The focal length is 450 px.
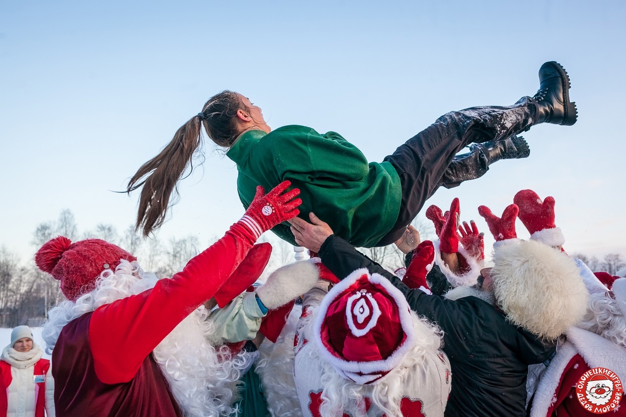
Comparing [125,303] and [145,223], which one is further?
[145,223]

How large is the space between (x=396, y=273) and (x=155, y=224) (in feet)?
5.75

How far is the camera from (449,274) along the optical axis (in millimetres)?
2758

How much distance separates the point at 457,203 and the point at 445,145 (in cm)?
34

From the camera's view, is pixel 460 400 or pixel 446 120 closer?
pixel 460 400

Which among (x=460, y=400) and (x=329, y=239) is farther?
(x=329, y=239)

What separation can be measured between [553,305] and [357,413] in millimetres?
840

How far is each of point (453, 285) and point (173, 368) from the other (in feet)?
5.82

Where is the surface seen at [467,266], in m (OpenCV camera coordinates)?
(0.95, 0.36, 2.80)

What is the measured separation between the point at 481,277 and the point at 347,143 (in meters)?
0.92

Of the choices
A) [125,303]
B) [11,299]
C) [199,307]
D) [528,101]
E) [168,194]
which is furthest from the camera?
[11,299]

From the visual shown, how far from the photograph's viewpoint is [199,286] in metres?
1.65

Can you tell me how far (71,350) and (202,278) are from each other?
0.52 meters

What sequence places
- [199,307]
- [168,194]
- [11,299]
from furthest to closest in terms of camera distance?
[11,299] > [168,194] > [199,307]

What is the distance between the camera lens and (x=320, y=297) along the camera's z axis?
2.02 m

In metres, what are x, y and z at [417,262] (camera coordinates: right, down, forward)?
(0.54, 0.28, 2.34)

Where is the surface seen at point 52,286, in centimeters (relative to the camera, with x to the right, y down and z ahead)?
(-1403, 421, 2448)

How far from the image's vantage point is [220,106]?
8.54 feet

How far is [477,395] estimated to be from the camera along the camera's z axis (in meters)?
1.72

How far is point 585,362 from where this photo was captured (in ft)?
5.64

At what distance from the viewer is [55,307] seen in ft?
6.04

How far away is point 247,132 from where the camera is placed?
2.51 m

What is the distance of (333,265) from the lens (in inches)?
77.2
